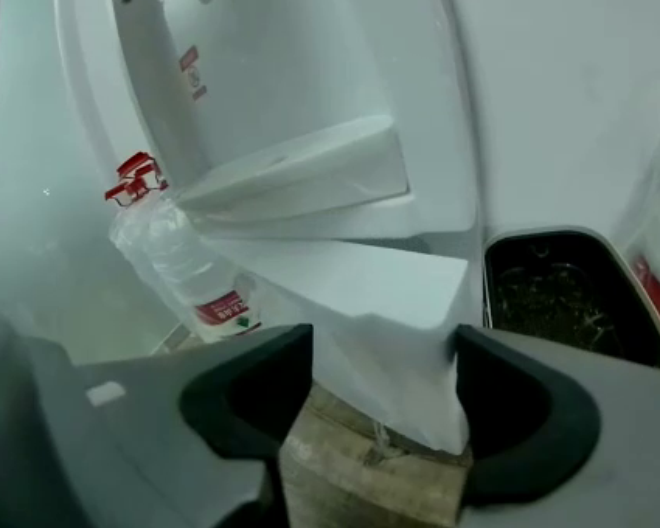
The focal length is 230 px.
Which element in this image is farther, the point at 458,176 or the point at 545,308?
the point at 545,308

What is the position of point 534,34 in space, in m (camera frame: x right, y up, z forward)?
(0.234, 0.263, 0.122)

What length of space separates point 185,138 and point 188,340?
2.721 feet

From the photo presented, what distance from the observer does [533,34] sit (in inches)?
4.84

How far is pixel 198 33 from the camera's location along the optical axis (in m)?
0.130

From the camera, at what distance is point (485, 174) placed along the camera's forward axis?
0.285 meters

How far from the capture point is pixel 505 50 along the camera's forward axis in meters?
0.156

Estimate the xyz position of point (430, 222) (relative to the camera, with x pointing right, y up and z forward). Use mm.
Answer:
(52, 20, 112)

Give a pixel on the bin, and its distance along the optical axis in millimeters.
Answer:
(567, 297), 264 millimeters

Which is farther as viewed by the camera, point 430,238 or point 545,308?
point 545,308

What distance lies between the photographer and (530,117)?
19.5 centimetres

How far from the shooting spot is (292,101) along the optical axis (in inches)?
5.24

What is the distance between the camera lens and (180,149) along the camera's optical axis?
22.1 cm

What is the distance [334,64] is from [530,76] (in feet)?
0.909

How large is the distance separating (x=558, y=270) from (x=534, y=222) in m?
0.098

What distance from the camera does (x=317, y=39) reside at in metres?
0.097

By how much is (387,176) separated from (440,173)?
0.026 m

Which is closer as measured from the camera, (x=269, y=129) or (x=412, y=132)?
(x=412, y=132)
